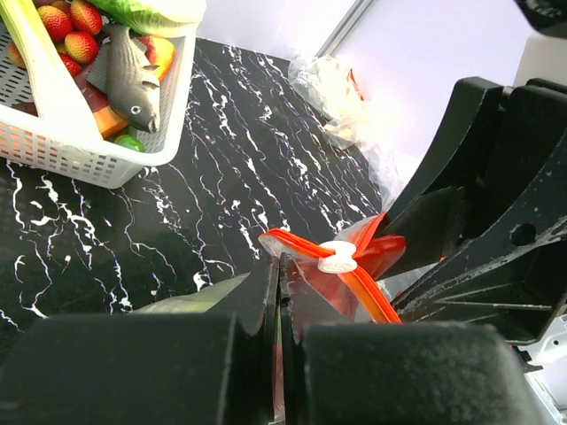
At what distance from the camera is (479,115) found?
6.08 inches

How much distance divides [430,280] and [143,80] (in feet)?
1.250

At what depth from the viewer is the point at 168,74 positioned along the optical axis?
47.4 centimetres

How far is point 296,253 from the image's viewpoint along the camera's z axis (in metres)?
0.149

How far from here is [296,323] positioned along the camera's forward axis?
74 millimetres

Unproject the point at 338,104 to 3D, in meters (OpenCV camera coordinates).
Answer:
(0.135, -0.277, 0.860)

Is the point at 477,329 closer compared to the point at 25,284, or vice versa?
the point at 477,329

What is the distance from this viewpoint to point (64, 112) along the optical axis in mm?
338

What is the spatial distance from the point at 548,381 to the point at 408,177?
20.40 inches

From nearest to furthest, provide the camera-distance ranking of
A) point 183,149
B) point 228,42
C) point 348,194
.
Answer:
point 183,149, point 348,194, point 228,42

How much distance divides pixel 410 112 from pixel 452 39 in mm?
171

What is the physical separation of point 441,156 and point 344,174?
0.596 m

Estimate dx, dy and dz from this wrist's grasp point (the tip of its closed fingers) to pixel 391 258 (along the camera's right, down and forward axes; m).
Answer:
(0.057, 0.003, 0.029)

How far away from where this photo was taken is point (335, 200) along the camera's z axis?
2.236ft

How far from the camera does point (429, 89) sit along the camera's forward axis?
2.619 ft

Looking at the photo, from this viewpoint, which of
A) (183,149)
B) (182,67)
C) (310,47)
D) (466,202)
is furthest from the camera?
(310,47)

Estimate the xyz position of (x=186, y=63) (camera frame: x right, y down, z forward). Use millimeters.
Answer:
(-134, -208, 467)

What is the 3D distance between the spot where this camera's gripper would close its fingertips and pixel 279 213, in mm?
414

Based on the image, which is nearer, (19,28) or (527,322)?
(527,322)

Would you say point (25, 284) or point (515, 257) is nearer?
point (515, 257)

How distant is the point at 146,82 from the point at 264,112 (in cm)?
35.4

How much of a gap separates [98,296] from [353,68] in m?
0.844

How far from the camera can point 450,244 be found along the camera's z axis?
0.197 metres

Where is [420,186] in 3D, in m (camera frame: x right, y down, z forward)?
(0.068, -0.015, 0.172)

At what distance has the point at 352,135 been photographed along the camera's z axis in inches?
32.01

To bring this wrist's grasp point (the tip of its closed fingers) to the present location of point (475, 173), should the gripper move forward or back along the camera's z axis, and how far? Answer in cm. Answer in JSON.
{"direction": "forward", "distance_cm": 2.3}

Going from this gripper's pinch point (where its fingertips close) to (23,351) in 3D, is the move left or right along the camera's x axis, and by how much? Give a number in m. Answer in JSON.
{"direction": "left", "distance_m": 0.023}
